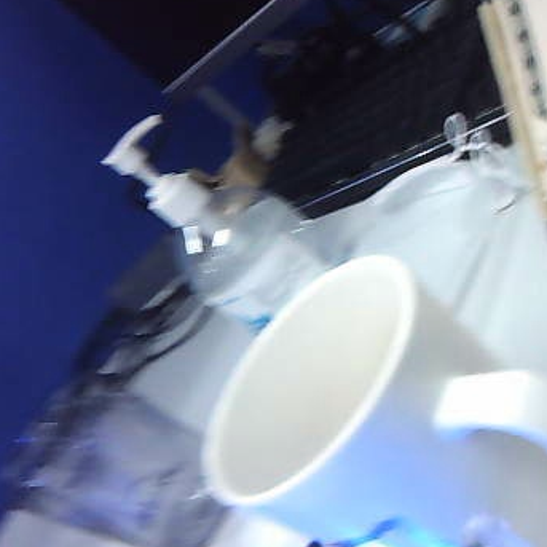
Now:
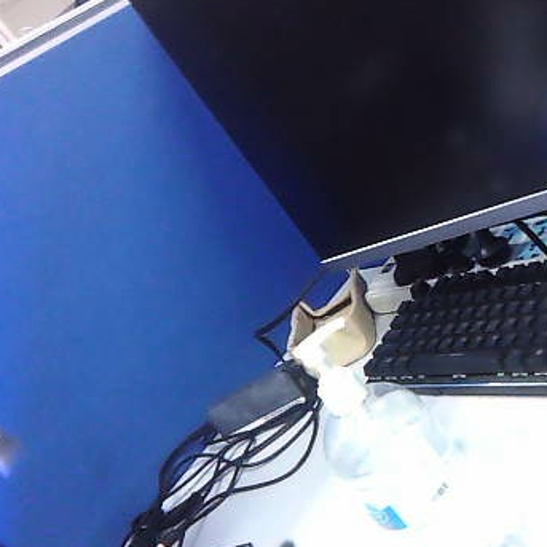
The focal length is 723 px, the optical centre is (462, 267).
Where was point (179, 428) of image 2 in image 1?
[86, 320]
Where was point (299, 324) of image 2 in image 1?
hidden
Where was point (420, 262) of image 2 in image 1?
[295, 87]
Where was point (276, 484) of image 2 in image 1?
[181, 345]
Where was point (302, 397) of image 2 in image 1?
hidden
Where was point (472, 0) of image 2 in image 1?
out of view
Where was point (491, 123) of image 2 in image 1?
out of view
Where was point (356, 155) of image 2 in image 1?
out of view
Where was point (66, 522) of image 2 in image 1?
out of view
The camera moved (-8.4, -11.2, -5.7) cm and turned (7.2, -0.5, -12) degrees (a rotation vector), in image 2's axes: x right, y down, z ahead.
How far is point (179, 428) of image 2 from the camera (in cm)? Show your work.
In image 1: (86, 320)
Lens distortion: small
Without the rotation = (86, 320) rotated by (-7.2, 0.5, 12) degrees = (78, 332)
Shift in x = 78 − 179 = -101 px
Pixels from centre = 78 − 462 = -384 px
Depth = (focal length × move right − pixels from centre × move ahead) / shift = (723 × (-8.4) − (-384) × (-5.7)) / (-101) = (-6073.2 − 2188.8) / (-101) = -8262 / (-101) = 81.8 cm
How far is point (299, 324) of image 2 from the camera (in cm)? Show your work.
In image 1: hidden, so can't triangulate
Depth by eye ≈ 87.3 cm
